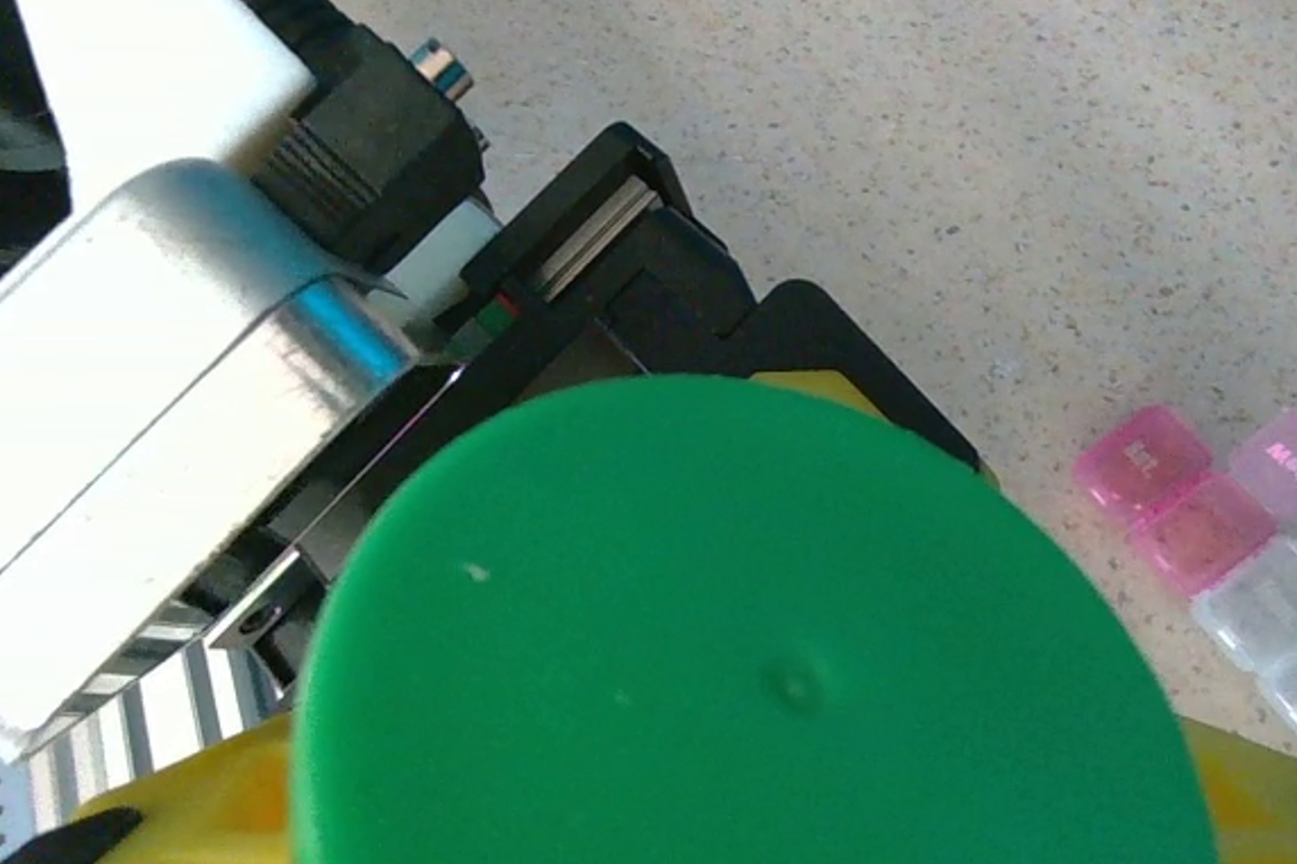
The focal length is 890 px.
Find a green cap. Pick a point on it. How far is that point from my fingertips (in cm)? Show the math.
Where the fingertips would meet: at (726, 710), depth: about 9.3 cm
Green cap: at (688, 645), depth: about 5.3 cm
Forward = object depth - fingertip depth = 5.3 - 9.3 = -4.0 cm
Right of the fingertips: about -0.3 cm
Down from the fingertips: about -1.9 cm
Distance = sqrt(forward^2 + right^2 + down^2) = sqrt((-4.0)^2 + (-0.3)^2 + (-1.9)^2) = 4.4 cm
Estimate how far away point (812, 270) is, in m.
0.372
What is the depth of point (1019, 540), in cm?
6.1
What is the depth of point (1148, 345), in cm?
33.8
